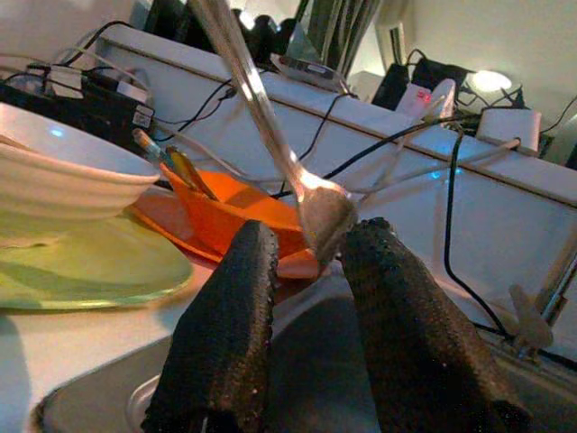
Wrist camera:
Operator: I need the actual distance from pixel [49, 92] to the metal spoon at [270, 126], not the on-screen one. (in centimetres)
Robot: 60.7 cm
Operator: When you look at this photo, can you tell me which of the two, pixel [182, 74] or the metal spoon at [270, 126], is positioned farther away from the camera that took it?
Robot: Pixel [182, 74]
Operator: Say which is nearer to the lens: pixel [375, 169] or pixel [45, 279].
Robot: Pixel [45, 279]
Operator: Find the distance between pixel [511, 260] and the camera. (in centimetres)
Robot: 47.1 cm
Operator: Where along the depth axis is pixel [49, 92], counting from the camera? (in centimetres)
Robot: 56.4 cm
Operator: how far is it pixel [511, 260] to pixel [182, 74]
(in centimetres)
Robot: 61.3 cm
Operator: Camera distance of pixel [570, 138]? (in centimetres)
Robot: 55.2 cm
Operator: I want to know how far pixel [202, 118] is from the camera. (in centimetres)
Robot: 64.7 cm
